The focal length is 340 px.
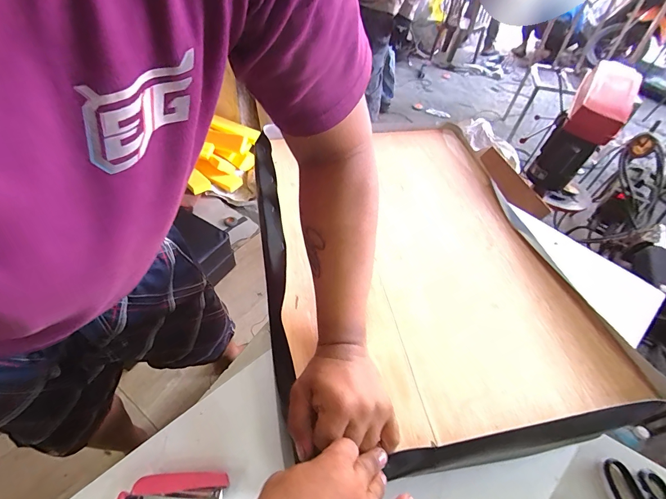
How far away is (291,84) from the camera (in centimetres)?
28.2

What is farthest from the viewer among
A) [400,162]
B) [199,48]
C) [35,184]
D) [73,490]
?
[73,490]

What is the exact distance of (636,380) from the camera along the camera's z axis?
453 millimetres

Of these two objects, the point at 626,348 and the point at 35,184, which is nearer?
the point at 35,184

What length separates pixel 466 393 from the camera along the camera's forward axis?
1.403 ft

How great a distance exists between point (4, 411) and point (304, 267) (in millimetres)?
516

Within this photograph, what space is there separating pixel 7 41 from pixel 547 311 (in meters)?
0.621

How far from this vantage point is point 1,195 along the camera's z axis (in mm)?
169

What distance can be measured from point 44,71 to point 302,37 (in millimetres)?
165

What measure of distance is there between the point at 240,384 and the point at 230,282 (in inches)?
43.97

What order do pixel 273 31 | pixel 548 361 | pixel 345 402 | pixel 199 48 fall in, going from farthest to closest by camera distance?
pixel 548 361
pixel 345 402
pixel 273 31
pixel 199 48

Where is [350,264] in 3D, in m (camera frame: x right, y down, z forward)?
(0.018, 0.018, 0.395)

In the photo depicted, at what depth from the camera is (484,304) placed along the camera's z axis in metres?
0.511

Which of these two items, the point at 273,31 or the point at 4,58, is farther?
the point at 273,31

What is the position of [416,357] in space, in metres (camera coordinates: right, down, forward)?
(0.106, 0.140, 0.451)

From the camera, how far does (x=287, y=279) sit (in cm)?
50.5

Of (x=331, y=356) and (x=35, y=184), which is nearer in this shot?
(x=35, y=184)

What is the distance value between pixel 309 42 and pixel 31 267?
245 mm

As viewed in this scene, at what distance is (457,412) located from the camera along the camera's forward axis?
0.411 metres

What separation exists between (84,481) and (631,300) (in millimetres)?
1537

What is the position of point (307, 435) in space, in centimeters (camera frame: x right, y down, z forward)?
(-2.6, 19.0, 34.6)

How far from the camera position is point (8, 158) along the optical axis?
16.6cm

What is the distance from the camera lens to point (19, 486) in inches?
38.19
